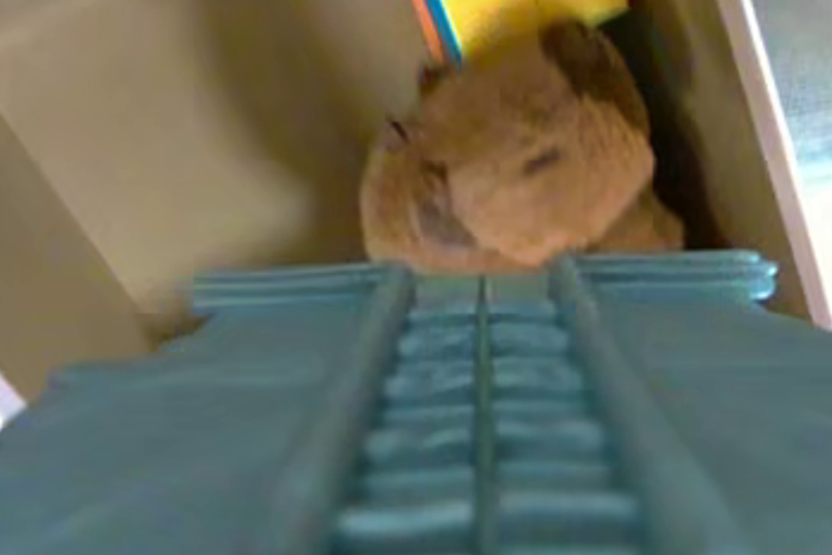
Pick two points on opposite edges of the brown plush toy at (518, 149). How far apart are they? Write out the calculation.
True span ≈ 7.2 cm
Edges: (370, 169), (647, 133)
Span in the image = √((647 - 370)² + (169 - 133)²) = 279 px
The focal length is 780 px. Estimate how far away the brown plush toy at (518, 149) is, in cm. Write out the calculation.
Depth = focal length × true span / span in the image = 780 × 7.2 / 279 = 20.1 cm
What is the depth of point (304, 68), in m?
0.247
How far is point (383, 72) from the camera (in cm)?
25.3
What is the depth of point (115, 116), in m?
0.239
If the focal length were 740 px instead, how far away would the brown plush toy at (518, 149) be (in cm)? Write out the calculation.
Depth = focal length × true span / span in the image = 740 × 7.2 / 279 = 19.1 cm
